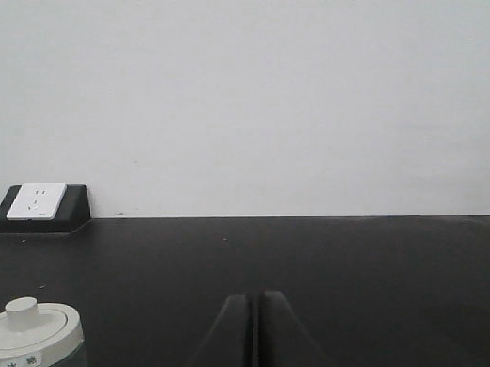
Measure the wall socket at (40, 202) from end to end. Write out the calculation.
Real span ≈ 8.9 cm
Edge pixels: (13, 202), (60, 202)
Apparent span = 60 - 13 = 47 px
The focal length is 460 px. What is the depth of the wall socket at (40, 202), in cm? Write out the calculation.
Depth = focal length * real span / apparent span = 460 * 8.9 / 47 = 87.1 cm
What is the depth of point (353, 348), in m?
0.471
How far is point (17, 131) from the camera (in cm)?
89.3
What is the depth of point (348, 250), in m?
0.722
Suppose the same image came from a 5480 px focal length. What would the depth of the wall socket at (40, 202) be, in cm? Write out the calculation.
Depth = focal length * real span / apparent span = 5480 * 8.9 / 47 = 1037.7 cm
